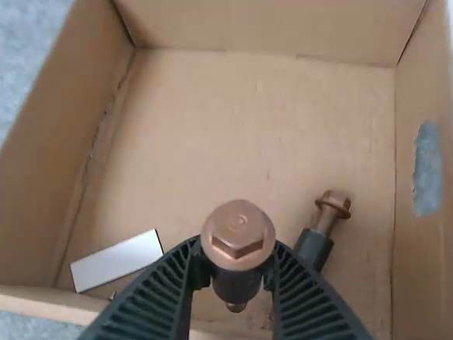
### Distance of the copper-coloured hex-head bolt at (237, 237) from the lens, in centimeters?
Close to 10.7 cm.

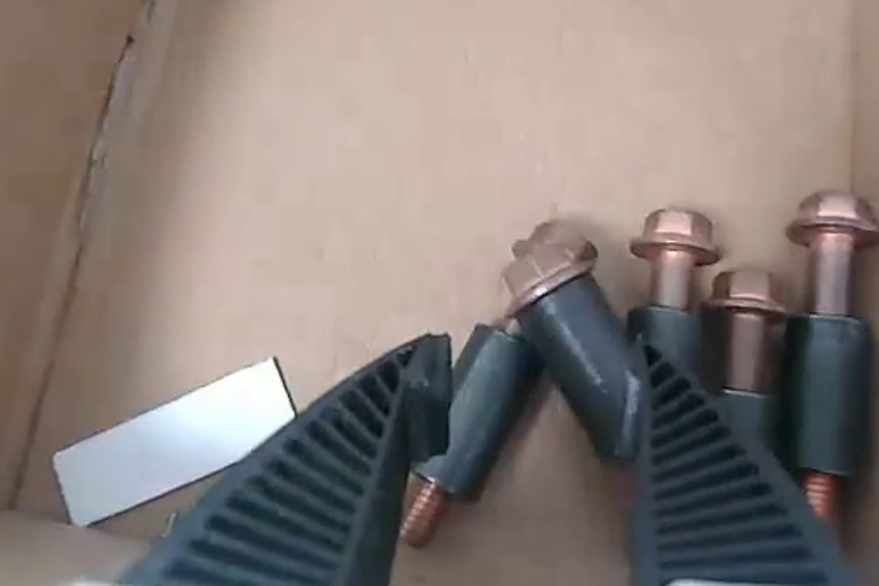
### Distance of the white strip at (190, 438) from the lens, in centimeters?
Close to 17.2 cm.

